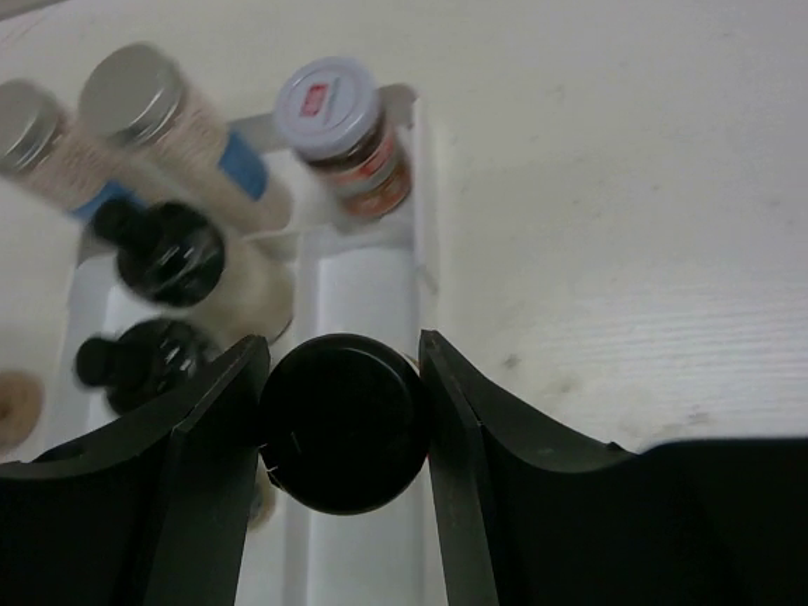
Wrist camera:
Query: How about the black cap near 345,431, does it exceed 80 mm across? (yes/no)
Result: No.
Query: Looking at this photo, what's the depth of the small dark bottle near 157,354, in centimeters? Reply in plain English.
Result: The distance between the lens and the small dark bottle near 157,354 is 26.0 cm.
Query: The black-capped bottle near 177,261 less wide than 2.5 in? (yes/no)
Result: Yes.
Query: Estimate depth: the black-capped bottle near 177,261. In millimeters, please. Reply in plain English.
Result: The z-distance from the camera to the black-capped bottle near 177,261 is 279 mm.
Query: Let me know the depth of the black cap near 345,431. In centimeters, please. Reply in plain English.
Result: The black cap near 345,431 has a depth from the camera of 12.0 cm.
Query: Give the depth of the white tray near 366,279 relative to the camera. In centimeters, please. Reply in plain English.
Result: The camera sees the white tray near 366,279 at a depth of 36.7 cm.
